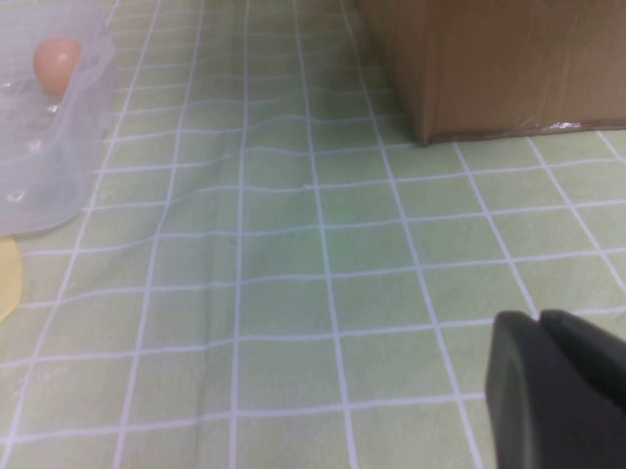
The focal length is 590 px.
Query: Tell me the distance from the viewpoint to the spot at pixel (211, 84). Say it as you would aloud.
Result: forty-eight centimetres
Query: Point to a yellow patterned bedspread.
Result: can't see any yellow patterned bedspread
